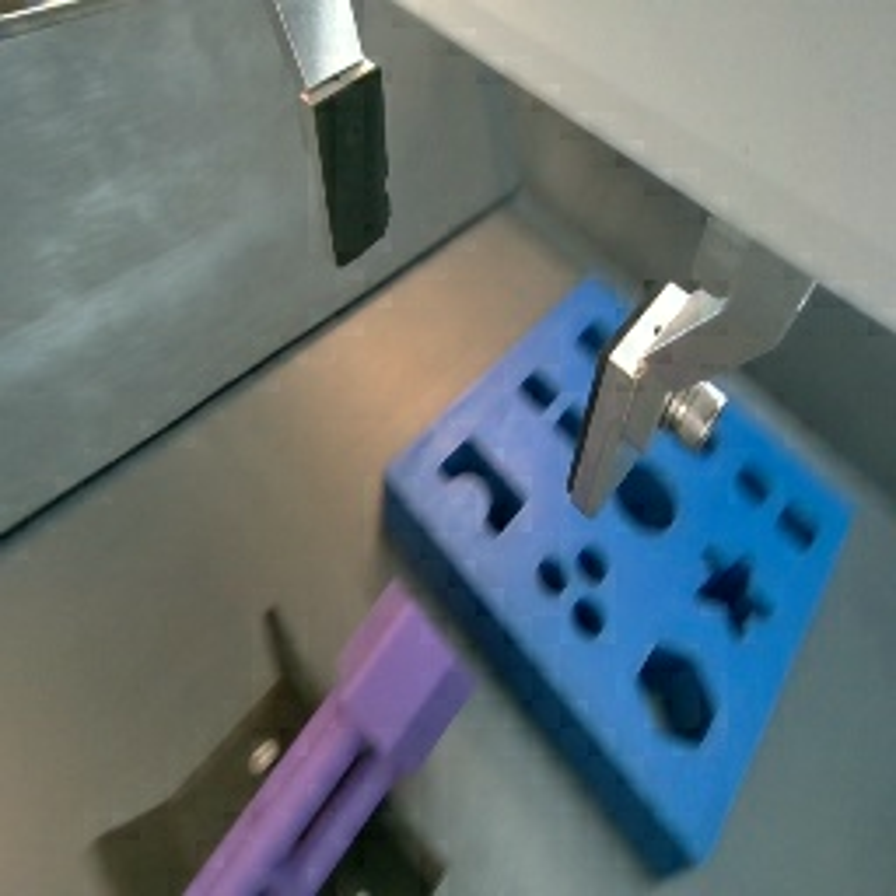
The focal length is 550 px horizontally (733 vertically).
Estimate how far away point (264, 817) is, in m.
0.219
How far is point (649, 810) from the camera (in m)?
0.271
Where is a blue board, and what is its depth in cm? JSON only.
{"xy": [656, 638], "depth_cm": 30.9}
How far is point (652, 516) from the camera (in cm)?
38.3
